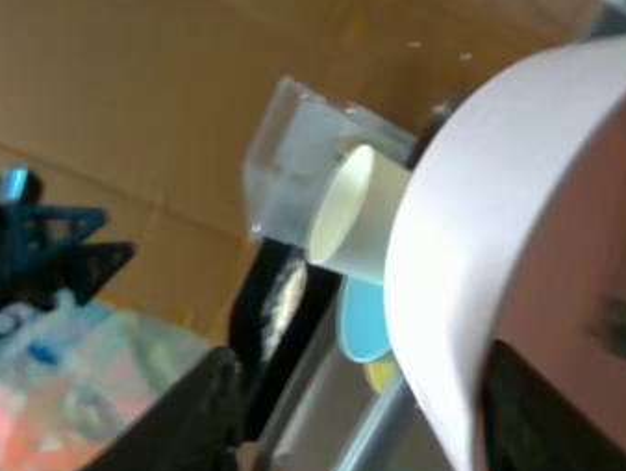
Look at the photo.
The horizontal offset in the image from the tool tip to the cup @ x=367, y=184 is 0.3 in to the right.
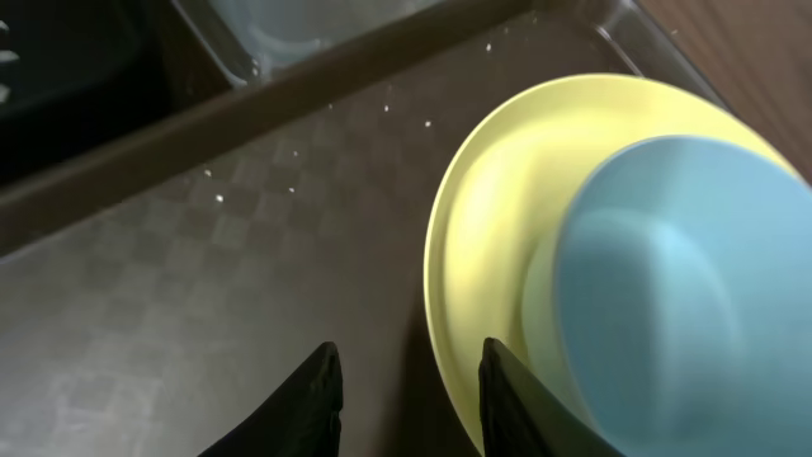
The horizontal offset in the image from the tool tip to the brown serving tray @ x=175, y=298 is 3.2 in to the left.
